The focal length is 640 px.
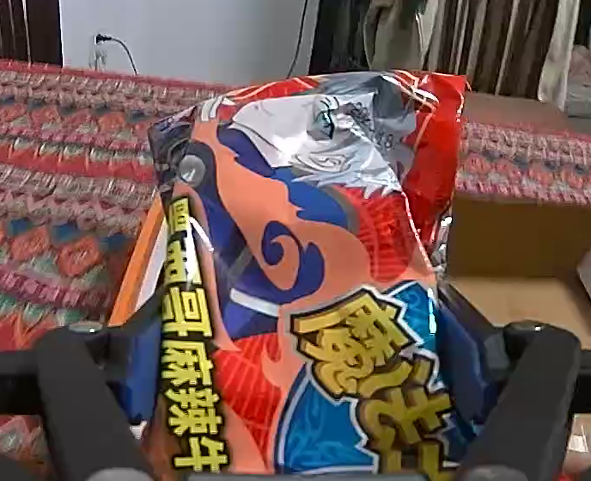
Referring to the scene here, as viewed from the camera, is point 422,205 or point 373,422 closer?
point 373,422

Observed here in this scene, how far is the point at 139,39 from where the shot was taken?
6.143 feet

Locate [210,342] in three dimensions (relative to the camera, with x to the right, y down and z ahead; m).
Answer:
(-0.017, 0.021, 0.132)

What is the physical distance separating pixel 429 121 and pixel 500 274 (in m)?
0.317

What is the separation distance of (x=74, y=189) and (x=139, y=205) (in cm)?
5.8

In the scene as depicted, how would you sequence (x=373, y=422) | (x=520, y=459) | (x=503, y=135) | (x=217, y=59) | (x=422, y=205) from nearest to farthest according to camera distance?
(x=520, y=459) < (x=373, y=422) < (x=422, y=205) < (x=503, y=135) < (x=217, y=59)

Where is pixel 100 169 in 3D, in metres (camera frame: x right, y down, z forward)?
(-0.164, -0.057, 0.521)

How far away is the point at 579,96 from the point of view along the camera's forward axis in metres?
2.952

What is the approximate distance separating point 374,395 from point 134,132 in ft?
1.631

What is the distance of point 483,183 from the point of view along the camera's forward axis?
1.912 feet

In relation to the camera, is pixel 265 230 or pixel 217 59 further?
pixel 217 59

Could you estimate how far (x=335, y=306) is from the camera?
138 mm

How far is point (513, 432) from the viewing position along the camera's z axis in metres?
0.074

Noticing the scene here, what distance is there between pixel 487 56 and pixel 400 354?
165.2cm

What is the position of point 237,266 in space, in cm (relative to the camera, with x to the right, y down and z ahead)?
(-1.3, 0.6, 14.0)

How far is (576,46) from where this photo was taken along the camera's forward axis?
3.410 metres

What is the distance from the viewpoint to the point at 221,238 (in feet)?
0.466

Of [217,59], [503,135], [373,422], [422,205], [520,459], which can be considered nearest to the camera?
[520,459]

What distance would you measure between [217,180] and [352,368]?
53 millimetres

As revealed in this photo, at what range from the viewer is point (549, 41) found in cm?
160.7

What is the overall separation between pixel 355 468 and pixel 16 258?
347 mm

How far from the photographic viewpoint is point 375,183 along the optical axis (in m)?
0.153

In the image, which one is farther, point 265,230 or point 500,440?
point 265,230
